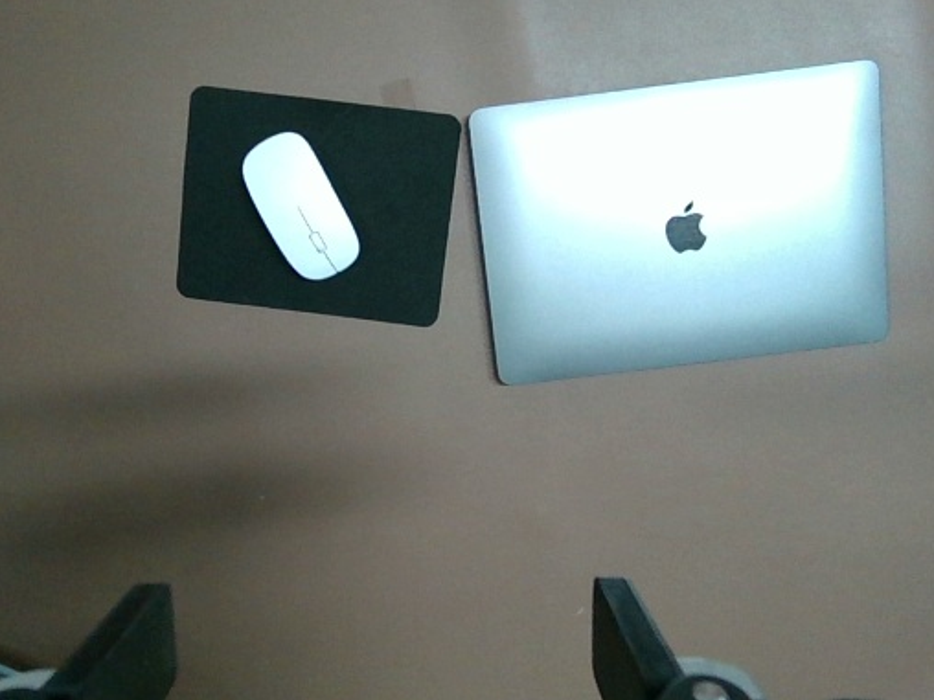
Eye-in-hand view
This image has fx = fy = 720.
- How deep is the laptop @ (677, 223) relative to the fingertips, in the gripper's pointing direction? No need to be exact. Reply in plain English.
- Something like 38 cm.
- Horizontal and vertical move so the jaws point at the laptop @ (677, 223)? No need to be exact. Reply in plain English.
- Move 19 cm to the right and 11 cm up.
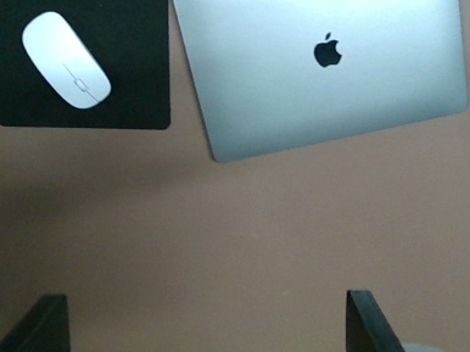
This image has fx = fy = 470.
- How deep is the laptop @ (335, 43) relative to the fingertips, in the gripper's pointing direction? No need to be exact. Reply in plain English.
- Something like 37 cm.
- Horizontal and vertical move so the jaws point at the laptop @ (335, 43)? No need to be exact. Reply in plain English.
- Move 12 cm to the right and 12 cm up.
